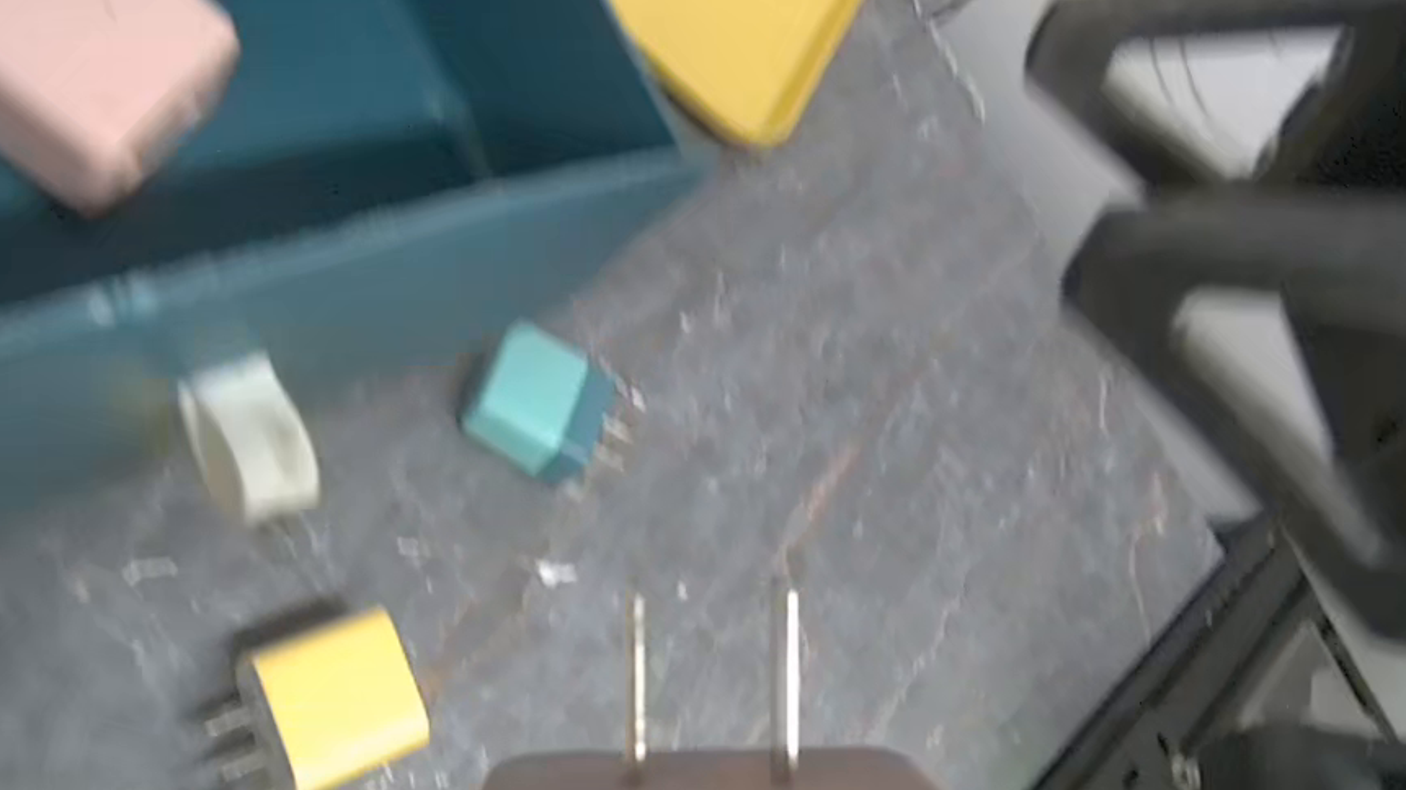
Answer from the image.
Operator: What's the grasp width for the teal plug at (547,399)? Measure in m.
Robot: 0.050 m
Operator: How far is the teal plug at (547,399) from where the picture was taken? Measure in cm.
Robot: 40.1 cm
